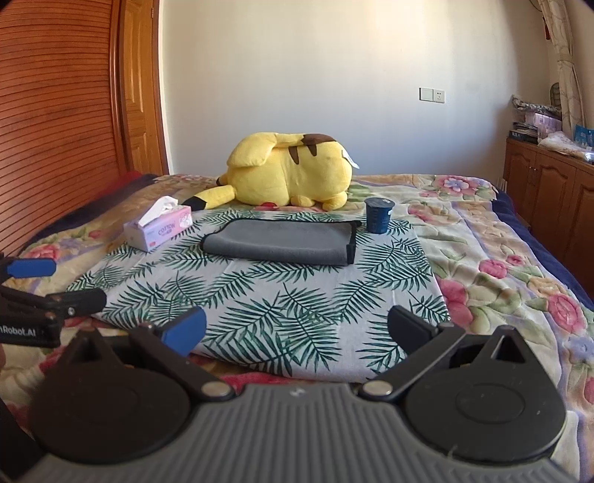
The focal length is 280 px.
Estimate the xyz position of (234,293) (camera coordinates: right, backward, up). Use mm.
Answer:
(-97, -405, -75)

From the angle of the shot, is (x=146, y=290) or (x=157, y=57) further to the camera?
(x=157, y=57)

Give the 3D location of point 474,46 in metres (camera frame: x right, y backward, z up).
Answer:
(1.124, -1.135, 1.266)

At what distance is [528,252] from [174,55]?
2311 mm

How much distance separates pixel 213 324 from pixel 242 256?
0.178 metres

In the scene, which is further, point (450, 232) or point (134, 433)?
point (450, 232)

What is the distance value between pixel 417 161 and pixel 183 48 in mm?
1839

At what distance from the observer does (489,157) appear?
4.743 ft

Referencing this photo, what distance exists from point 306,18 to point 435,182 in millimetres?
1338

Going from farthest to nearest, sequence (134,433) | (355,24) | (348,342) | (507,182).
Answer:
(507,182), (355,24), (348,342), (134,433)

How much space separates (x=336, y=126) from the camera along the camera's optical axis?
5.300 ft

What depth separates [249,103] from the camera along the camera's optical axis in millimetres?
1644

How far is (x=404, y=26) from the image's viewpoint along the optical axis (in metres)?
1.208

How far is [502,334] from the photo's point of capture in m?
0.070

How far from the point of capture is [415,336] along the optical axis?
0.320 ft

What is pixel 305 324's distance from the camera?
13.46 inches

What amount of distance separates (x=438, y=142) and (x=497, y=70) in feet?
2.374

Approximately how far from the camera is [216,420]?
46 mm

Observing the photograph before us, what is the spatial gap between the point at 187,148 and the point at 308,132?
929 mm

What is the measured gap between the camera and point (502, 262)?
1.579 feet

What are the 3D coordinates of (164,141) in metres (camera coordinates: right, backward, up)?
(-1.023, -1.814, 0.780)

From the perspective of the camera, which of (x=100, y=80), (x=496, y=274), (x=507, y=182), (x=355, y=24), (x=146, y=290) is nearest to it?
(x=146, y=290)

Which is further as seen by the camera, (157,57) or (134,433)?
(157,57)
